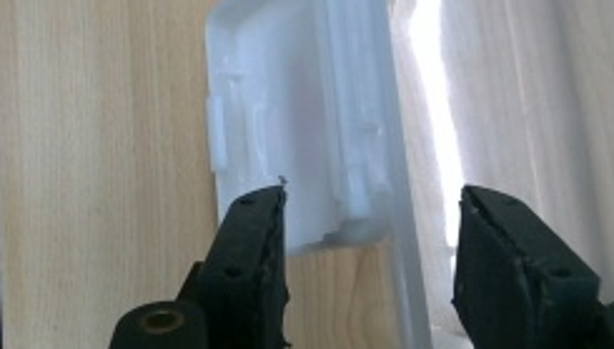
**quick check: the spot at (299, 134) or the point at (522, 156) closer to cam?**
Of the spot at (299, 134) and the point at (522, 156), nearest the camera position is the spot at (299, 134).

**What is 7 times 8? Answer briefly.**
Fifty-six

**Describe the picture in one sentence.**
Two black gripper fingers are open over a pale, translucent plastic container on a light wood-grain surface, with a clear, shiny plastic-looking area on the right.

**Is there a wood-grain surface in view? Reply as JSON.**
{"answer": "yes"}

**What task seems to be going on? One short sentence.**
A gripper seems to be reaching toward a pale plastic container.

